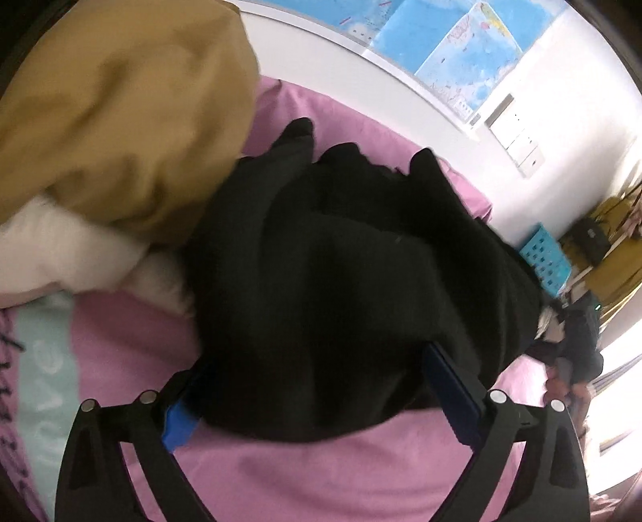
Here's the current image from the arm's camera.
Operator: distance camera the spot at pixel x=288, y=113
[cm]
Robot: around 23.6 centimetres
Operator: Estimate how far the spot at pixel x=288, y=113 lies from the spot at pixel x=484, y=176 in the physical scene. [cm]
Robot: around 41.1 centimetres
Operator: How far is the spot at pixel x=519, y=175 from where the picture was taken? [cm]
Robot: around 40.6 centimetres
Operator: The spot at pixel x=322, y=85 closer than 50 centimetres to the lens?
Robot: yep
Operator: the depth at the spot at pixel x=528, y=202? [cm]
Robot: around 49.8 centimetres
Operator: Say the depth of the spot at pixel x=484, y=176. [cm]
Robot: around 40.2 centimetres
